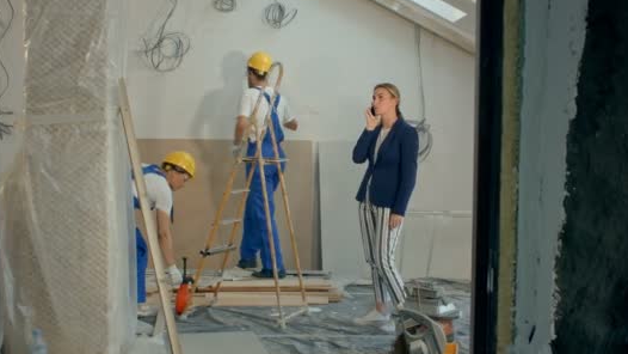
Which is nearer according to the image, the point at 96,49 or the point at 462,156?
the point at 96,49

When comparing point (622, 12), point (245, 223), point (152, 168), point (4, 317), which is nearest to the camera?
point (622, 12)

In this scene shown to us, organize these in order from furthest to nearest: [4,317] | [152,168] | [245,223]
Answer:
[245,223]
[152,168]
[4,317]

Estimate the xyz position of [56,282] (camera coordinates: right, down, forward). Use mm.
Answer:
(-1136, 466, 3016)

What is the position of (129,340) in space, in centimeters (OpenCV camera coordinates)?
(-87, 77, 324)

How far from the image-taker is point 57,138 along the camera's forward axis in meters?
3.02

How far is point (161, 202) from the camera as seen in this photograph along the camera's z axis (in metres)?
4.23

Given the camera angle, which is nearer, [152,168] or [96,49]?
[96,49]

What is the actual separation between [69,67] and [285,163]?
3196mm

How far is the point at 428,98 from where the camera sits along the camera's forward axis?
6.34 metres

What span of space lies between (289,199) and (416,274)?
1292 mm

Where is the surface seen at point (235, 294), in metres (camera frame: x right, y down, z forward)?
(-0.55, 0.82, 4.82)

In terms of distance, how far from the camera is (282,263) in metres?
5.53

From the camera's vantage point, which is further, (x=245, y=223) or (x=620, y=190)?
(x=245, y=223)

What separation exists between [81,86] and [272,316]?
197cm

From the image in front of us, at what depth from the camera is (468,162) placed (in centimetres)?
630

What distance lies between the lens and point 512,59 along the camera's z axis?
135cm

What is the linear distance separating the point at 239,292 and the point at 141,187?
6.28ft

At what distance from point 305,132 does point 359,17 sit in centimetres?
116

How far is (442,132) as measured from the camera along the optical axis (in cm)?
633

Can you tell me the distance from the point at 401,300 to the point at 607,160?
8.96 ft

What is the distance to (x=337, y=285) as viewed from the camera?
17.8 ft

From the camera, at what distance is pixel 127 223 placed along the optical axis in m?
3.21
